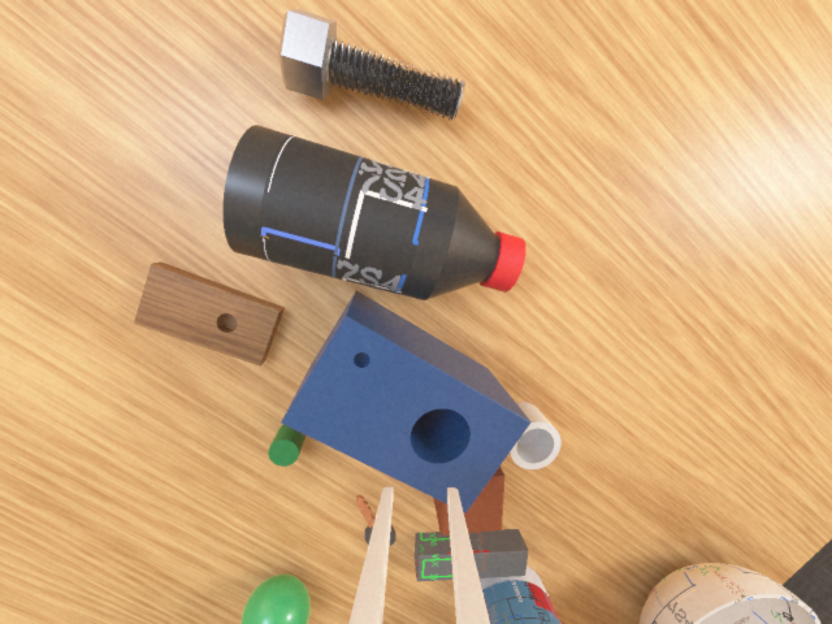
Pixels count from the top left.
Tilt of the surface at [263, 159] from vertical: 63 degrees
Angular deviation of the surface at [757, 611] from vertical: 40 degrees
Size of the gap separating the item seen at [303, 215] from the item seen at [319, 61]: 1 in
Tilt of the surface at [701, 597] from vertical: 6 degrees
